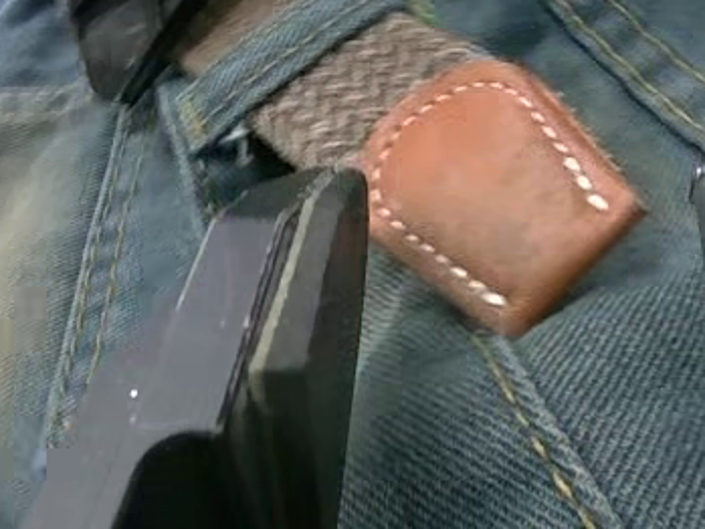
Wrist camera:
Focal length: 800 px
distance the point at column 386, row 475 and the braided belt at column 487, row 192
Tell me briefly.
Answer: That's roughly 4.0cm.
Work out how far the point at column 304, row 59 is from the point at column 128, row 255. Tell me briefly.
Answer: About 4.6cm.
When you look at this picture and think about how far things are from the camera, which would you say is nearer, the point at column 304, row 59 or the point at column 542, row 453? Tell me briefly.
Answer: I'd say the point at column 542, row 453.
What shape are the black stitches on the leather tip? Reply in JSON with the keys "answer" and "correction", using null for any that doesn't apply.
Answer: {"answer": null, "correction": "The stitches on the leather tip are white, not black; they form a dashed line following its edges."}
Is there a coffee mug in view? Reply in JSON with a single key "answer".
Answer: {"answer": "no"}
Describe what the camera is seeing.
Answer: This is a close-up of blue denim with visible seams and a belt loop. A woven brownish belt passes through the loop and ends in a tan leather tip with pale stitching. Dark gripper parts reach into the view from the bottom and the top left.
